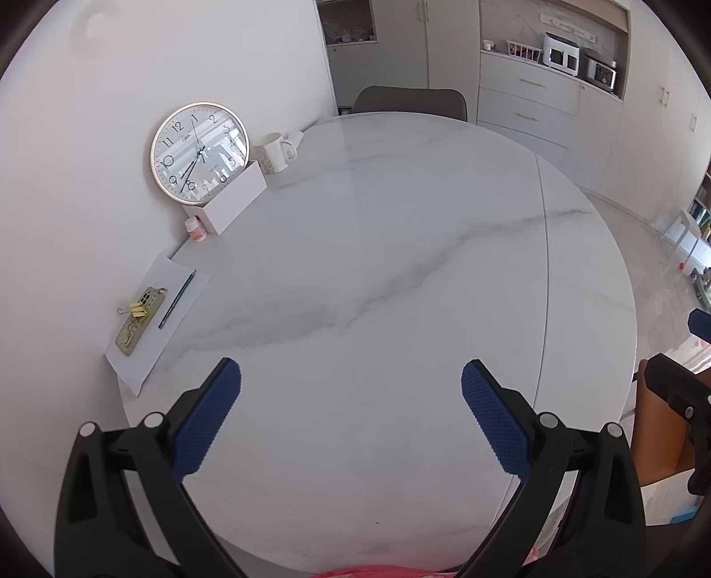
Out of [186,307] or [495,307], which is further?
[186,307]

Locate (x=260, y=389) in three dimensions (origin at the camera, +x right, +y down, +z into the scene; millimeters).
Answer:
(-131, 145, 370)

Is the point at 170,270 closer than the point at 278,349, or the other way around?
the point at 278,349

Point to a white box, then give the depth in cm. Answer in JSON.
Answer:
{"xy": [236, 198], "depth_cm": 59.2}

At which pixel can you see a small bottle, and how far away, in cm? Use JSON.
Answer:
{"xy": [196, 229], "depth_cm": 56.2}

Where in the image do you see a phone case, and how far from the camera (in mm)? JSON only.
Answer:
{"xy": [136, 320], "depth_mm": 464}

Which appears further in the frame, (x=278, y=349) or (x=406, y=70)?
(x=406, y=70)

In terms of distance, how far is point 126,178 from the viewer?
40.2cm

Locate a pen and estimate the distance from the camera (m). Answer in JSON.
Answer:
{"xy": [176, 300], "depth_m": 0.489}

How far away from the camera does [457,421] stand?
1.011 feet

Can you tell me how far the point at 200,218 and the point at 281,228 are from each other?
0.21 meters

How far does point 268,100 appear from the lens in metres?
0.68

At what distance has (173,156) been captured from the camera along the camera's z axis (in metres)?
0.47

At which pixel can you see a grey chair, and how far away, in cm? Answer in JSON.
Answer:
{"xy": [411, 102], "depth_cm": 87.1}

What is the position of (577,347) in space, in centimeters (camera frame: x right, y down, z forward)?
(36.7, 9.1, 32.2)

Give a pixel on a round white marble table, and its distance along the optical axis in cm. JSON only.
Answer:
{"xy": [400, 249], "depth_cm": 48.3}

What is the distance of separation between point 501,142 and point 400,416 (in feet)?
2.79

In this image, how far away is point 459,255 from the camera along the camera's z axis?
18.01 inches

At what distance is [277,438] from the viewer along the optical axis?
32.7 cm

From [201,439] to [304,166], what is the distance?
75.4cm

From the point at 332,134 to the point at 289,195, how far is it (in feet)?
1.16

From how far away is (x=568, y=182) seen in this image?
555mm

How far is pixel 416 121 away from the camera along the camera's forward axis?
0.82 m
